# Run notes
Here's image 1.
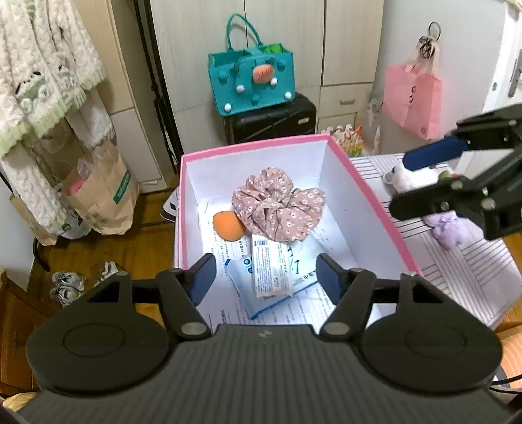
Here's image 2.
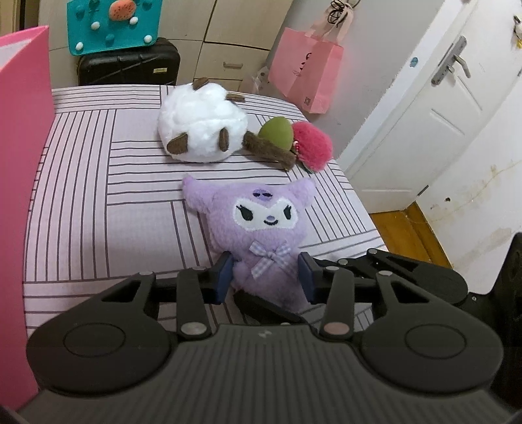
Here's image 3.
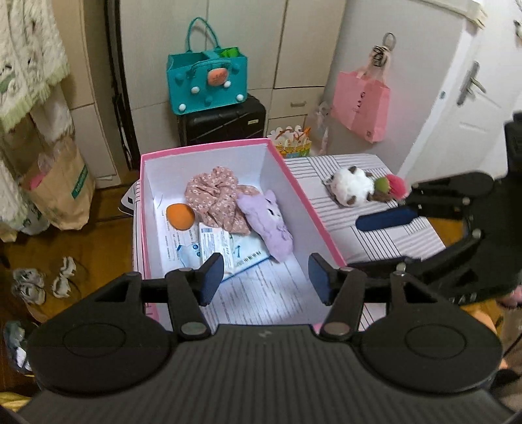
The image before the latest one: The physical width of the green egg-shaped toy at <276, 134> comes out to 1.3 inches.
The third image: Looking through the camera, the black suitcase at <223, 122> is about 34.5 inches away.
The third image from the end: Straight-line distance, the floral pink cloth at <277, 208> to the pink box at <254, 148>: 3.4 inches.
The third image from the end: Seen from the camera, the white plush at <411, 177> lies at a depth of 13.0 inches.
